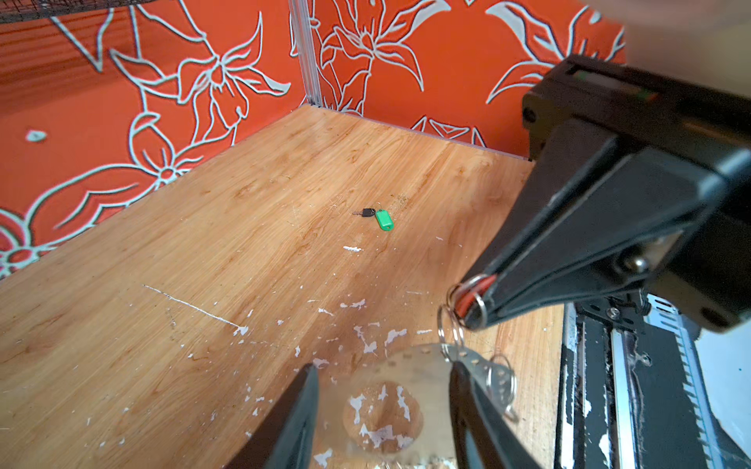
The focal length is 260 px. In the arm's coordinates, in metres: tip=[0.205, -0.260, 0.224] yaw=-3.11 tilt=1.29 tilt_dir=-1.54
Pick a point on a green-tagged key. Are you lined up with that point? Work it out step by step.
Green-tagged key: at (381, 215)
Spot straight below the gripper: (385, 467)
Gap right in the picture: about 0.001 m
Gap up in the picture: about 0.312 m
Picture right, in the arm's axes = (cos(yaw), sin(yaw)) = (cos(-3.11), sin(-3.11)) = (-1.000, -0.032)
Picture up, in the arm's axes = (-sin(yaw), cos(yaw)) = (0.032, -1.000)
Move = gap right * picture right + gap up * picture up = 0.001 * (-1.000, -0.032) + 0.312 * (0.032, -1.000) = (0.009, -0.312) m
New position = tip + move = (0.205, -0.260) + (0.009, -0.312) = (0.214, -0.572) m
Distance to move = sqrt(0.009^2 + (-0.312)^2) = 0.312 m
Lined up (within 0.02 m)? 0.312 >= 0.02, so no
